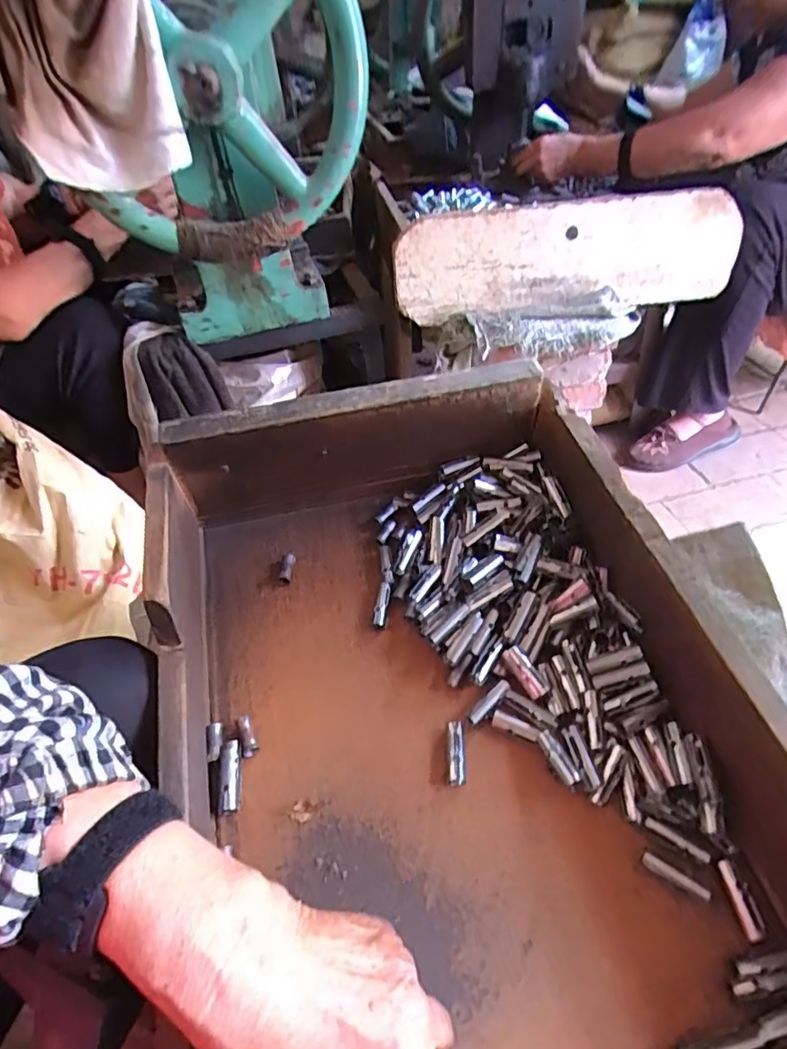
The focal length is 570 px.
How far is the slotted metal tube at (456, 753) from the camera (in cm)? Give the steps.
Opposite edges: (454, 720), (457, 787)
Actual size: about 4.3 cm
Size in the image = sqrt((457 - 454)^2 + (787 - 720)^2) = 67 px
Depth = focal length * actual size / size in the image = 570 * 4.3 / 67 = 36.6 cm
